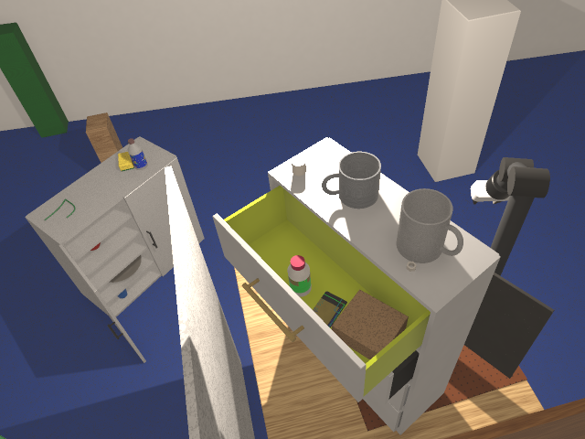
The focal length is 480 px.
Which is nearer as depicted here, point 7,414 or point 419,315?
point 419,315

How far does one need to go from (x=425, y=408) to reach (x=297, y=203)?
0.69 metres

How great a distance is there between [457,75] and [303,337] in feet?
6.96

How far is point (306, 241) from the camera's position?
3.729ft

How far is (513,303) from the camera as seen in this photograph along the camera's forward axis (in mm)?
1103

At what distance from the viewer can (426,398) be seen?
4.024 feet

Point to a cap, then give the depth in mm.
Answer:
(299, 165), 1040 mm

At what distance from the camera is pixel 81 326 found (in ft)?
8.75

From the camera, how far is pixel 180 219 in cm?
137.1

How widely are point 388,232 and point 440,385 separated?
0.55 metres

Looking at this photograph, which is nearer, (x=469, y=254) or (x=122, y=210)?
(x=469, y=254)

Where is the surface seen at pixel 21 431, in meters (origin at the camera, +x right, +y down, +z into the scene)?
(-1.308, 1.022, 2.303)

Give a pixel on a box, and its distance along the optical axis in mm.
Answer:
(368,325), 930 mm

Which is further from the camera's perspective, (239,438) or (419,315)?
(239,438)

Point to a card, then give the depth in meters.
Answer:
(329, 307), 1.013 meters

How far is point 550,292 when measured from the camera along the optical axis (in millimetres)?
2585

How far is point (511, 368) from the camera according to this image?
125.2 cm

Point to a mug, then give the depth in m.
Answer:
(424, 236), 0.825 m

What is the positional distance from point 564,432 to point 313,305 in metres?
0.52

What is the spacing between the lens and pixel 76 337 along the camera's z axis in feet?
8.61

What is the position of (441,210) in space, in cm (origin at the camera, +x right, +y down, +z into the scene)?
(27.2, -1.6, 86.8)
